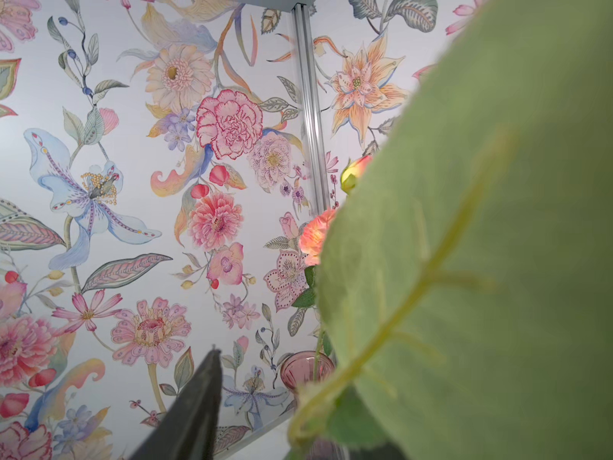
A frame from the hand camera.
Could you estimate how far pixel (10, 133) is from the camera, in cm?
37 centimetres
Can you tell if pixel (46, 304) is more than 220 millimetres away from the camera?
Yes
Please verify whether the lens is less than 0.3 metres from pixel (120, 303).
No
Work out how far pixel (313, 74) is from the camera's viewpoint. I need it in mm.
649 millimetres
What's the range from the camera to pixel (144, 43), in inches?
18 inches
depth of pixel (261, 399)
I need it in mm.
668 millimetres
